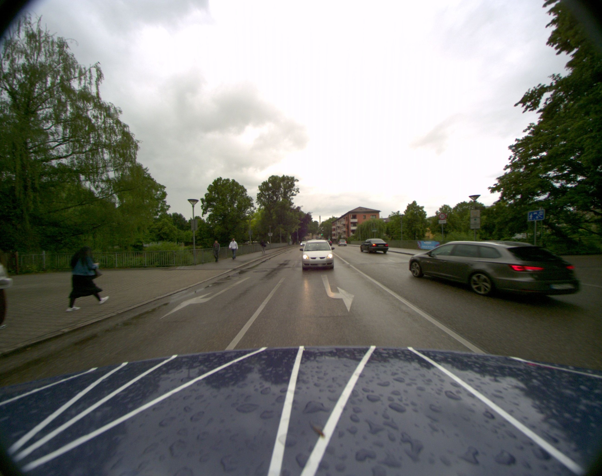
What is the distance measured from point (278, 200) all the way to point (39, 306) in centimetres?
5518

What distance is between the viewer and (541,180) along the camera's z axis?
15.6 meters

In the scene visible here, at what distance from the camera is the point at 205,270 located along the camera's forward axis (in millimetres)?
12193

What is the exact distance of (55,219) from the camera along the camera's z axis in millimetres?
17416

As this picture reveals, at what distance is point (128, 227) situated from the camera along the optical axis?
70.0ft

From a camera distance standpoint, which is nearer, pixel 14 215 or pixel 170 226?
pixel 14 215

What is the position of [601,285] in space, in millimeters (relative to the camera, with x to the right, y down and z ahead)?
(5534, 822, 3906)

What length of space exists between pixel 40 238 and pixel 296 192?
56.6 m

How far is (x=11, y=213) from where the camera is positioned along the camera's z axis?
15544mm

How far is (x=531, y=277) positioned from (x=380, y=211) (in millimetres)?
78698

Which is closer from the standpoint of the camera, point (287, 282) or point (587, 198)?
point (287, 282)

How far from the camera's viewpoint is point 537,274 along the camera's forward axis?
433 centimetres

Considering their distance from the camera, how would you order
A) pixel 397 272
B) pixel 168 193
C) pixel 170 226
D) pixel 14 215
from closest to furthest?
pixel 397 272
pixel 14 215
pixel 170 226
pixel 168 193

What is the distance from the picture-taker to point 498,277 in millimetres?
5165

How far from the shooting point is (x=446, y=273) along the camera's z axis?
258 inches

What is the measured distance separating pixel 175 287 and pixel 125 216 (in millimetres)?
16691

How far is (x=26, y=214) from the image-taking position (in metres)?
16.3

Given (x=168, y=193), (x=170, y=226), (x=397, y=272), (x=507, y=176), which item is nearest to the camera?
(x=397, y=272)

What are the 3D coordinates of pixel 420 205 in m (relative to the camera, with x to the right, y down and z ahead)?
(36.34, -10.75, 65.07)

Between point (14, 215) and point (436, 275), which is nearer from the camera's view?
point (436, 275)

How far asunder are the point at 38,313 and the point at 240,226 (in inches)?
2102

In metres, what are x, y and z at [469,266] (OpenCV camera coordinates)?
(4.69, 0.74, 5.93)

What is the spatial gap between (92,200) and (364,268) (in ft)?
80.0
